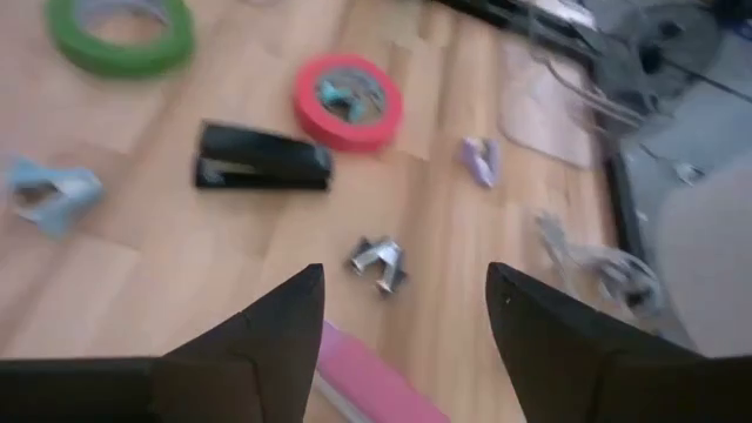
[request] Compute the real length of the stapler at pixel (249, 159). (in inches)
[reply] about 4.3 in
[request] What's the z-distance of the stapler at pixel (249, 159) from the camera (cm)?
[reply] about 31.0 cm
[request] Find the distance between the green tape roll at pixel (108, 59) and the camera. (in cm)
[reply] about 33.9 cm
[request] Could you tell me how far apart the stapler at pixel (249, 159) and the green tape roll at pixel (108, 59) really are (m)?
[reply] about 0.169 m
